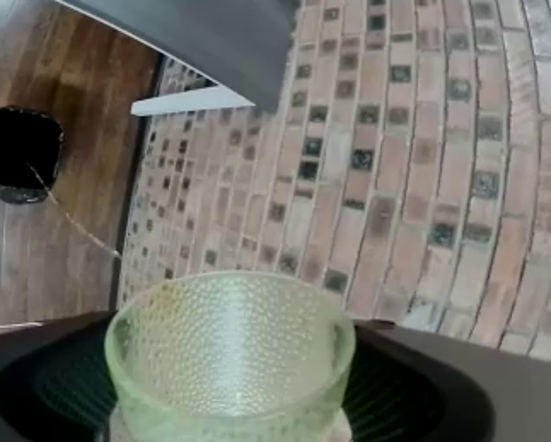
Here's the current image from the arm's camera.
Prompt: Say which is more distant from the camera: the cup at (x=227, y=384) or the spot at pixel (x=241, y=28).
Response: the spot at pixel (x=241, y=28)

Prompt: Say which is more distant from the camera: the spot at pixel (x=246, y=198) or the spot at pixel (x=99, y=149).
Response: the spot at pixel (x=99, y=149)

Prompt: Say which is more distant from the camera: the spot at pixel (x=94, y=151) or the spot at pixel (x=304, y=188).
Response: the spot at pixel (x=94, y=151)

